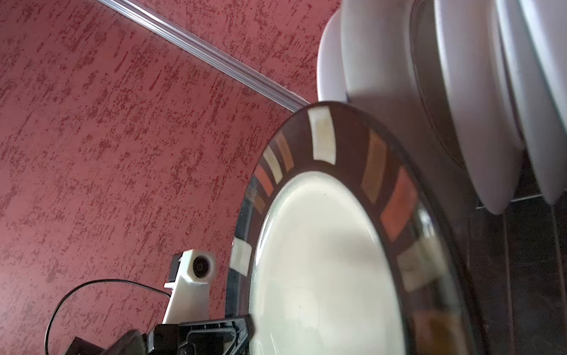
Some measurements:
Prompt: Tell me how far it is between the surface at <370, 70> and the surface at <468, 24>. Give it in cm.
Response: Approx. 5.2cm

Prompt: What's the distance from my viewpoint to the surface at <413, 239> in cm?
Response: Approx. 8.4cm

Prompt: Ranking the surface at <440, 243> and the surface at <98, 177> by distance from the camera, which comes out farther?
Response: The surface at <98, 177>

Prompt: Which is more close to camera, the surface at <530, 256> or the surface at <370, 70>?
Response: The surface at <370, 70>

Prompt: What distance separates the surface at <468, 24> from the camera in cm?
Response: Approx. 15.3cm

Prompt: Quick one: depth of the surface at <278, 12> in cm?
Response: Approx. 61.2cm

Prompt: What distance is there between the surface at <278, 12> and the surface at <530, 256> in cm?
Response: Approx. 58.2cm

Prompt: How far off is the surface at <440, 243> from the surface at <98, 177> in cm?
Response: Approx. 75.8cm

